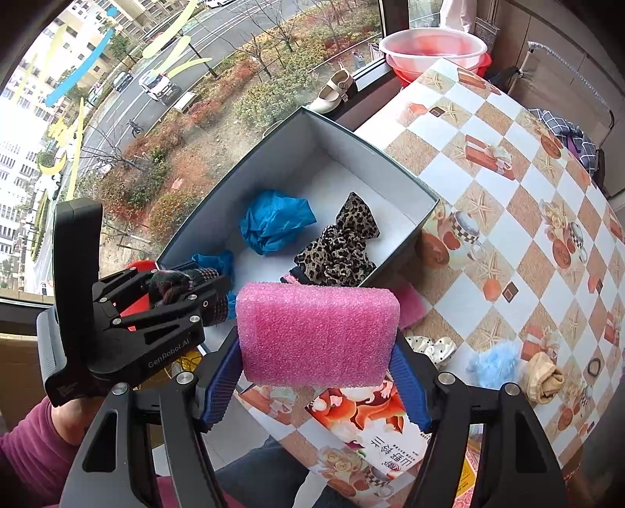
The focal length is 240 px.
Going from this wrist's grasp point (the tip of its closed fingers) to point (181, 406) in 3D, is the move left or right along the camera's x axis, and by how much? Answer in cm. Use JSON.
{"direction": "left", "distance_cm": 4.1}

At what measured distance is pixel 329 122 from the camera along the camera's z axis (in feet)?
0.809

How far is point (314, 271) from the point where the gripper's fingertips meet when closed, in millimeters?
152

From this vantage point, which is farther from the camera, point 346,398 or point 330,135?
point 330,135

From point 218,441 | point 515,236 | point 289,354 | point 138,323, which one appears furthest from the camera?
point 218,441

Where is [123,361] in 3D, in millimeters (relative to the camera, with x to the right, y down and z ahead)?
(-105, 52, 93)

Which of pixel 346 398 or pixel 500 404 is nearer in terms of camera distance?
pixel 500 404

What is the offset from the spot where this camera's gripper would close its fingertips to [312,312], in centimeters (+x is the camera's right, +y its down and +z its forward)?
(-0.2, -1.8, -3.4)

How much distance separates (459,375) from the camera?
0.832 feet

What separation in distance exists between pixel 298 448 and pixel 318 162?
1.420 ft

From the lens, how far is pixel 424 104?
31.7 centimetres

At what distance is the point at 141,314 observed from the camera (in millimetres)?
131

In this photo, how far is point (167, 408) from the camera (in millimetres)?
52

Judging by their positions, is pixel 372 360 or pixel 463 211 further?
pixel 463 211

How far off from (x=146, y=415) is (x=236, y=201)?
29.6cm

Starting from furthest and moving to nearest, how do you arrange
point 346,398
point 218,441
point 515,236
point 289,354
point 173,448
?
point 218,441
point 515,236
point 346,398
point 289,354
point 173,448

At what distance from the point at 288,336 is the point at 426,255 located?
253mm

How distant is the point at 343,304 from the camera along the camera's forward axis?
9.7 cm

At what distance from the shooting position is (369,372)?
101 mm

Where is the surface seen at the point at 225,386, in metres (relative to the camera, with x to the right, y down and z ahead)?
(-0.033, 0.045, 0.078)

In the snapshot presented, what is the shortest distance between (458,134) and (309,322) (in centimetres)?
38.7

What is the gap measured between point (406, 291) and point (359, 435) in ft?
0.577

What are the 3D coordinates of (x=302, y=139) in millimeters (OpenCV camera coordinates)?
(-17, -180, 307)

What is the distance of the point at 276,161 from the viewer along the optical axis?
30.7 cm

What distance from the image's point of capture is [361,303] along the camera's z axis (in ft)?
0.317

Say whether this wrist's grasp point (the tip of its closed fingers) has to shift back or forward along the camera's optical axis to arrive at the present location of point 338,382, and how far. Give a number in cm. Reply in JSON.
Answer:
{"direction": "back", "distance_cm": 2.7}

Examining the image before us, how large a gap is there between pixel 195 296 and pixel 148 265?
1.934ft
